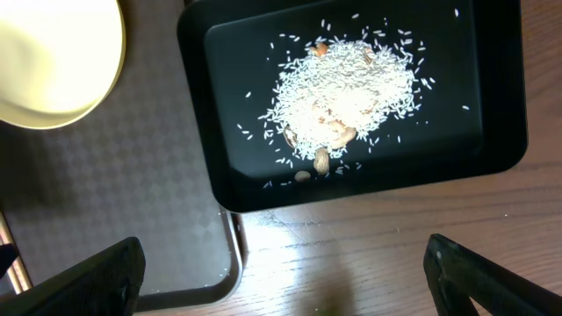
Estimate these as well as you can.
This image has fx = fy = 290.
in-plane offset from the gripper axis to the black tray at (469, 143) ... right: 183 millimetres, then down: 30 millimetres
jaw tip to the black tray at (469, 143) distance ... 261 millimetres
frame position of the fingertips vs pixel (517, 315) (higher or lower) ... higher
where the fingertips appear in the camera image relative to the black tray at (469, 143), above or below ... below
